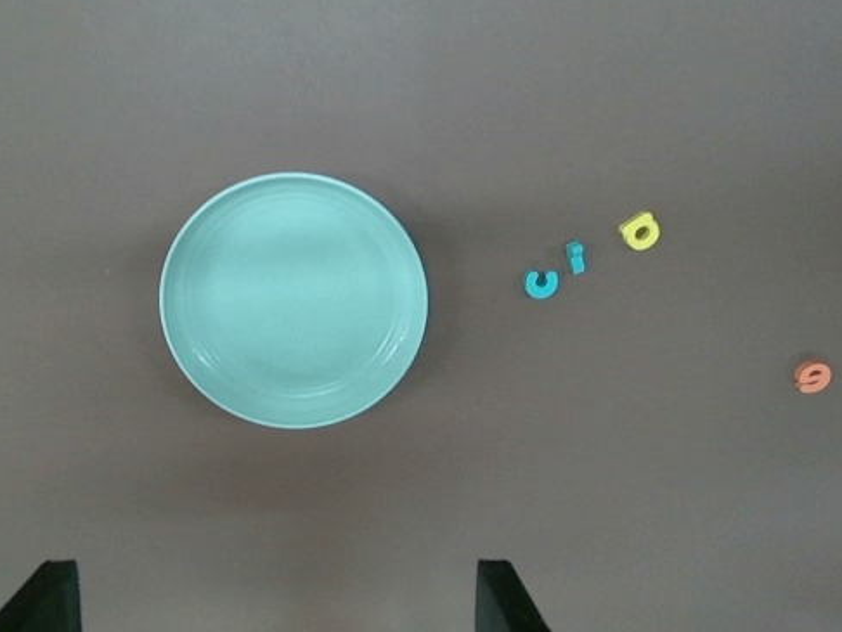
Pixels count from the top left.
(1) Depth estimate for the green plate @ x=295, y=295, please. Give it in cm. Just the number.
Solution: 51.5
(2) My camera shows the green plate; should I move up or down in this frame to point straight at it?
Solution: up
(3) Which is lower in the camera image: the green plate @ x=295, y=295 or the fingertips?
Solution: the fingertips
